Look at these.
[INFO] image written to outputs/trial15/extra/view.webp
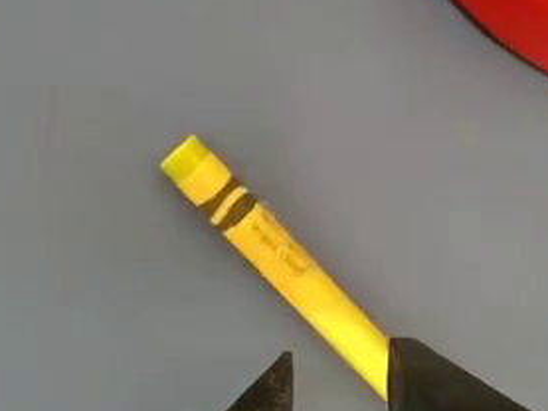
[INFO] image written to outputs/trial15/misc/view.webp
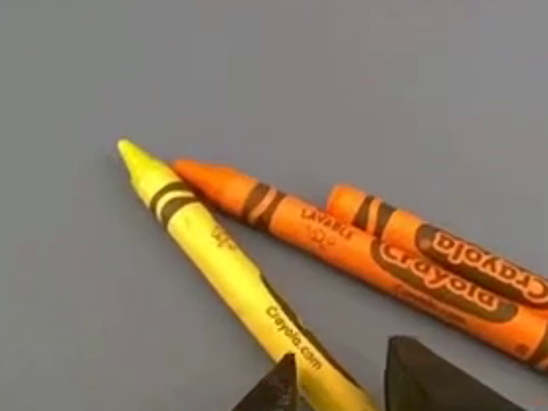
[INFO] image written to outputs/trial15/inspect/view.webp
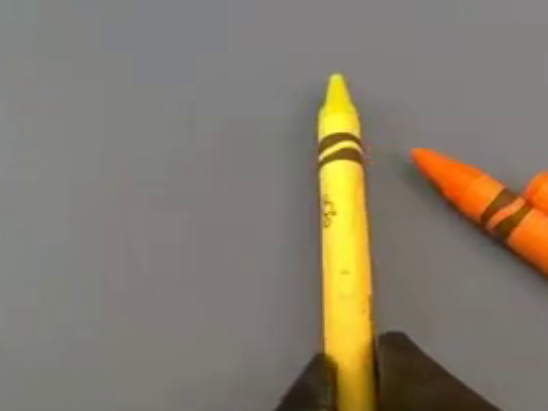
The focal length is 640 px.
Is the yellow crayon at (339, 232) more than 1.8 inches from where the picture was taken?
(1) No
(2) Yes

2

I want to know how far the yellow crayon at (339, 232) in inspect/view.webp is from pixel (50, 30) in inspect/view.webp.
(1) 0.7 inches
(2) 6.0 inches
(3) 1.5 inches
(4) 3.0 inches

4

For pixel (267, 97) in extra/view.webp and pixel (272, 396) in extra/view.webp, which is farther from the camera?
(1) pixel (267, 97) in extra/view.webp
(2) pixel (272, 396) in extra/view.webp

1

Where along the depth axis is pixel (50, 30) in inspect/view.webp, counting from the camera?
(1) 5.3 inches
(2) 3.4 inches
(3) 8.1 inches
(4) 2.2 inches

1

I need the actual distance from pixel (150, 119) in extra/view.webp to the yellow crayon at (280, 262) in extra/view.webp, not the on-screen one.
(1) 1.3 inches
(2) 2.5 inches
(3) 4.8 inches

1

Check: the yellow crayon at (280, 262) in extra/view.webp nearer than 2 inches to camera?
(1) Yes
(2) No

2

